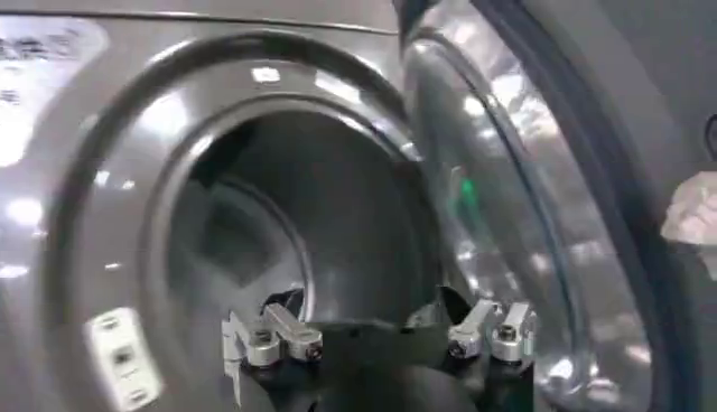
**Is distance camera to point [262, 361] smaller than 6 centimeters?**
Nope

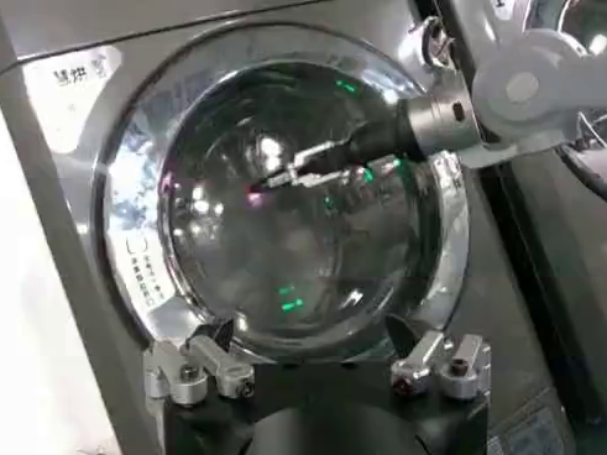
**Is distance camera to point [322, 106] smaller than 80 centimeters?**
Yep

